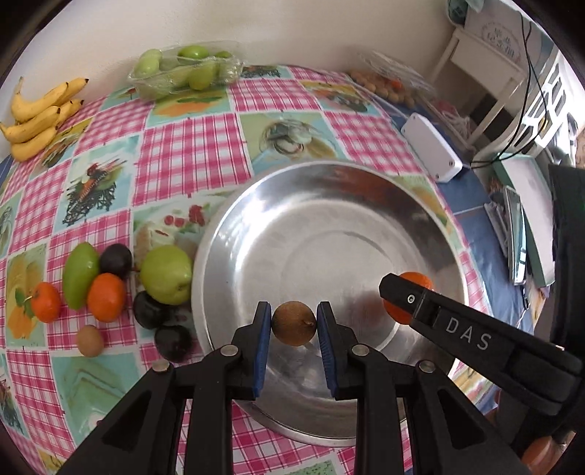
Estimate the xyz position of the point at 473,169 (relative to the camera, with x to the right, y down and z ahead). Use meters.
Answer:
(0.388, -0.175, 0.338)

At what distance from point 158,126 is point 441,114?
622 millimetres

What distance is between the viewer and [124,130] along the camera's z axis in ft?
0.69

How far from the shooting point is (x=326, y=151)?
9.75 inches

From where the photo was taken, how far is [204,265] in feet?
0.45

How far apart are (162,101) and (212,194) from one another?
0.22 meters

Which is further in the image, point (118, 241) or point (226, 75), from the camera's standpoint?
point (226, 75)

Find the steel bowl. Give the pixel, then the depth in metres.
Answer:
(234, 234), 0.163 metres

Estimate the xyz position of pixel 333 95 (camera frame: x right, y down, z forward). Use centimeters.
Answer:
(7.3, -26.9, 31.4)

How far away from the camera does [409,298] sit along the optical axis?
0.13 meters

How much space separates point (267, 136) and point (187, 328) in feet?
0.72

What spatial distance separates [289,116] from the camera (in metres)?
0.26

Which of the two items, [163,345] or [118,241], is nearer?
[163,345]

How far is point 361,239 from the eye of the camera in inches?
8.11

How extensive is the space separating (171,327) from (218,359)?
3.38 inches

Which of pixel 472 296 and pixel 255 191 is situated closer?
pixel 255 191

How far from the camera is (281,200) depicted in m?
0.19

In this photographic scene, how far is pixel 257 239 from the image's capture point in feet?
0.60
